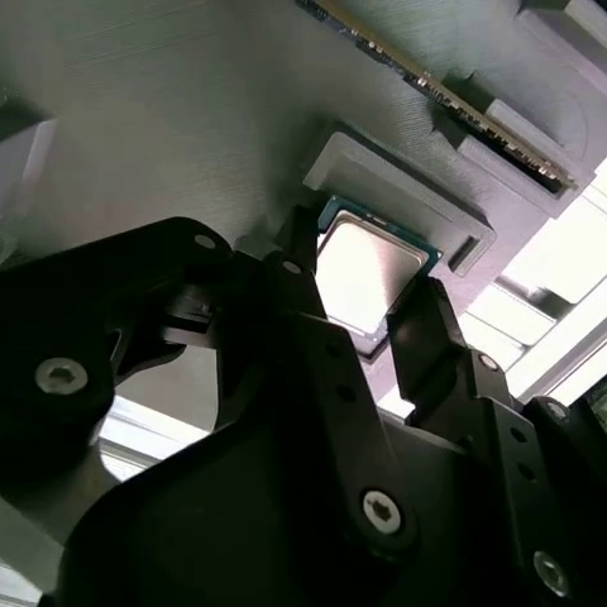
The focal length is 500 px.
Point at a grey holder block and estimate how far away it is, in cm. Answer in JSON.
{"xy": [353, 170], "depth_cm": 13.7}
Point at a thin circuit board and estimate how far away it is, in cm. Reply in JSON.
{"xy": [484, 129], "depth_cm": 11.8}
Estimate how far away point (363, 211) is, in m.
0.14
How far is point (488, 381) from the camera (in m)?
0.11
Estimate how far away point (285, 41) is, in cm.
12.9
